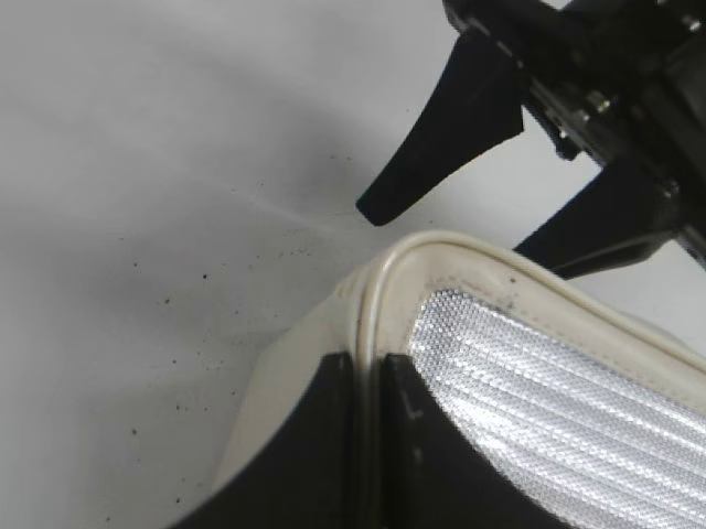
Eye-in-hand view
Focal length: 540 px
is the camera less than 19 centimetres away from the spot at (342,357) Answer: yep
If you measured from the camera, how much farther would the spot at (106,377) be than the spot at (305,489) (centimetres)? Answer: 11 centimetres
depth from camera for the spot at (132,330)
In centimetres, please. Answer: 18 centimetres
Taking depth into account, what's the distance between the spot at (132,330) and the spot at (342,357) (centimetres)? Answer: 10 centimetres
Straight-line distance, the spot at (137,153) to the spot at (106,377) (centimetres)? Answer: 8 centimetres
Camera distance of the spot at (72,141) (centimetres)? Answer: 19 centimetres
